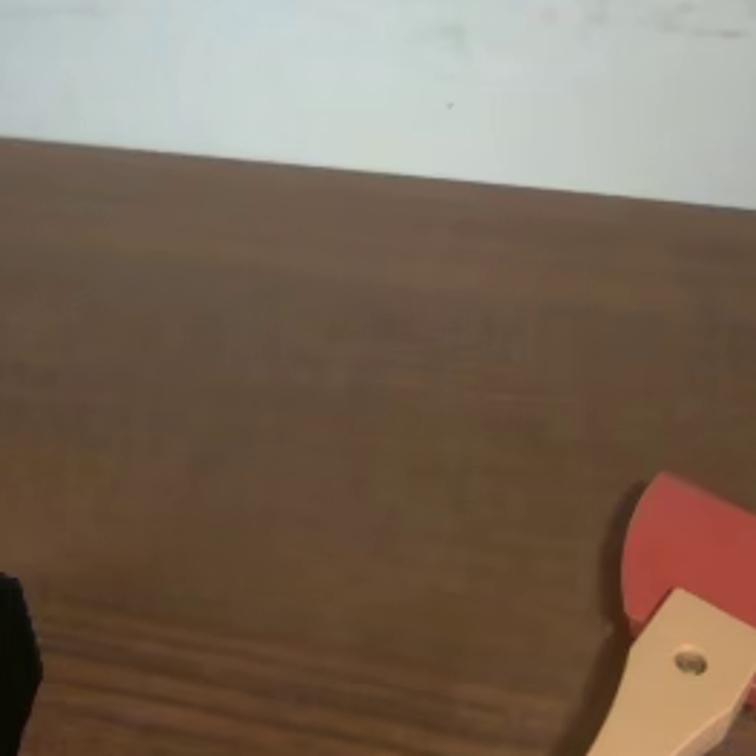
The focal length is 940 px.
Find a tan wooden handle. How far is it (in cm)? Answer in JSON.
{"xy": [699, 651], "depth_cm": 28.6}
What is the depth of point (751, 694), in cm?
28.0
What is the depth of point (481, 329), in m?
0.475
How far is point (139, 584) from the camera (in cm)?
31.6
